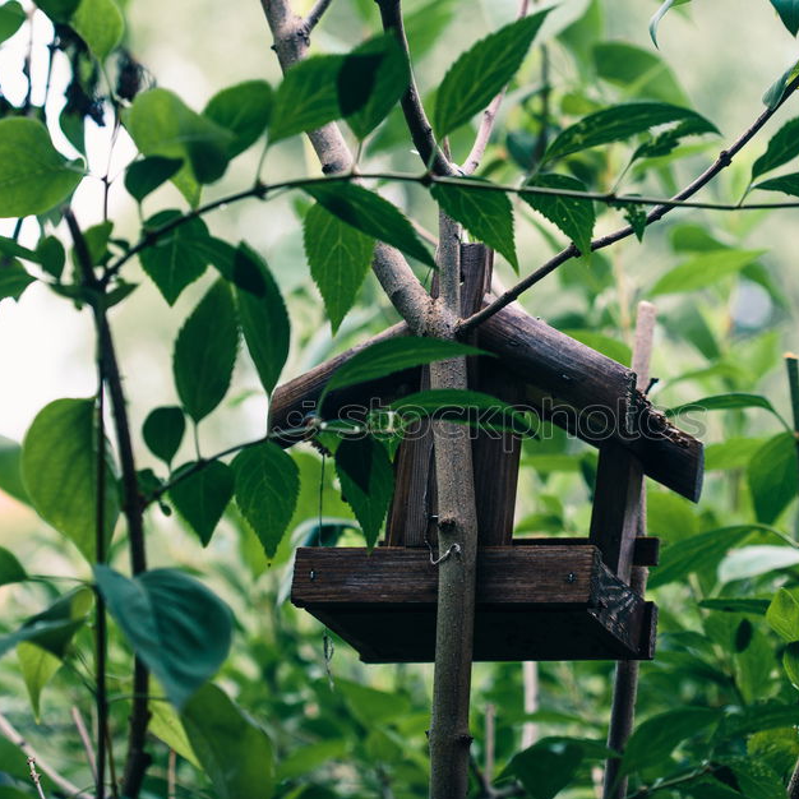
Side to side, the width of the wooden bird house is about 27.8 centimetres.
The span of the bird house base along its longest direction is 24.8 centimetres.
The distance between the lens and the wooden post at (634,573) is 107.6 centimetres.
In camera coordinates, the bird house base has a depth of 96.0 centimetres.
From the viewpoint of this photo, the wooden bird house is 95.3 centimetres away.
The depth of the green leaf at (1,175) is 74.7 centimetres.
